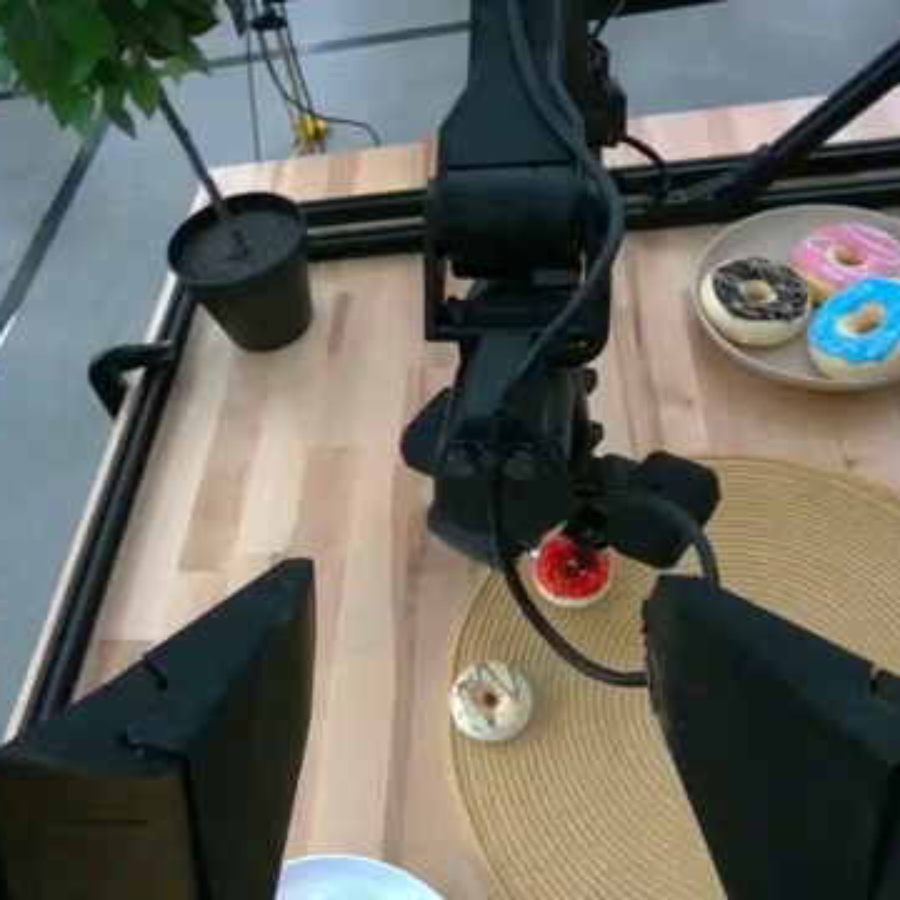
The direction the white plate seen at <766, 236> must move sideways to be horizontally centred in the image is left.
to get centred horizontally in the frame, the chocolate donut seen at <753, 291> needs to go left.
